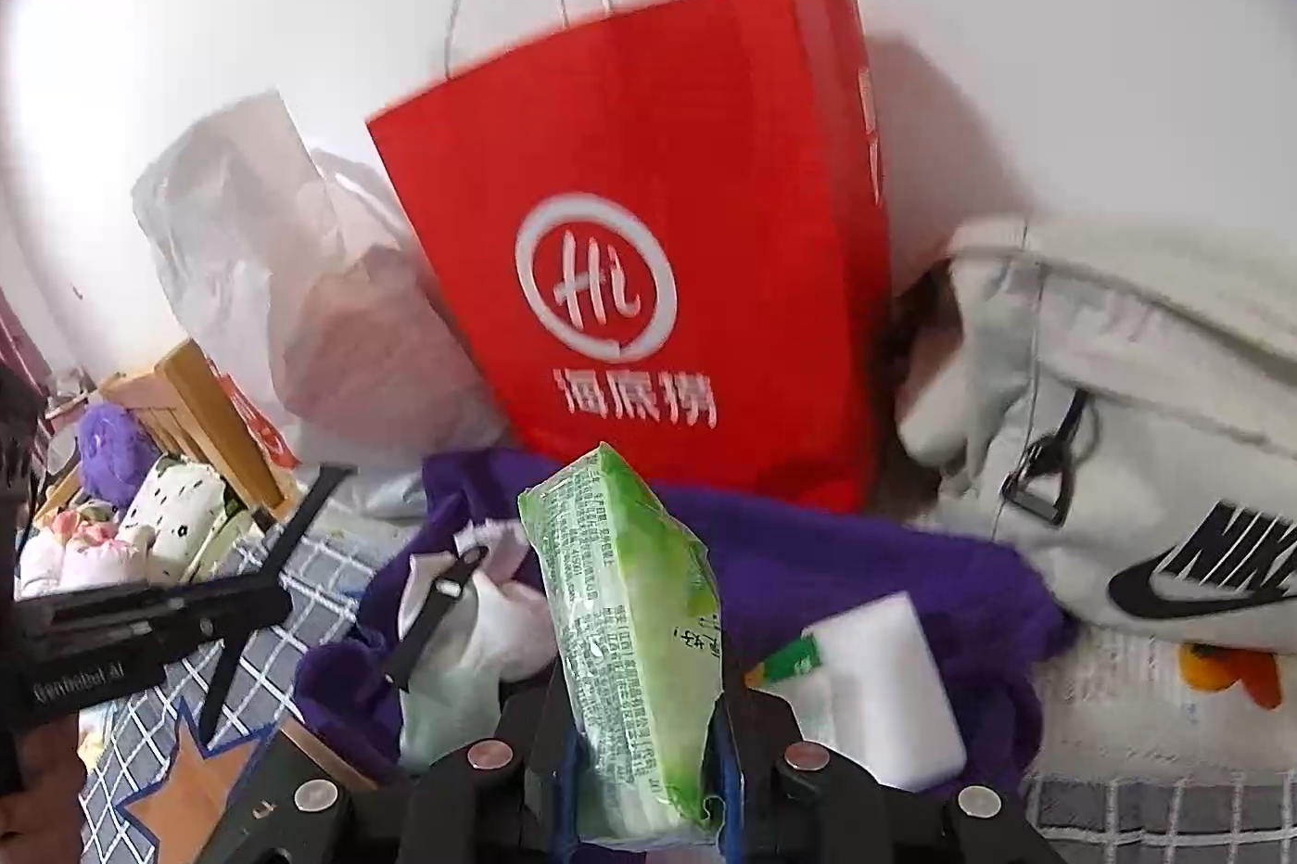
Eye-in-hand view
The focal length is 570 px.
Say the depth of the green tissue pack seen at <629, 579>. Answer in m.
0.102 meters.
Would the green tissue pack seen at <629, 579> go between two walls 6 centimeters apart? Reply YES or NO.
YES.
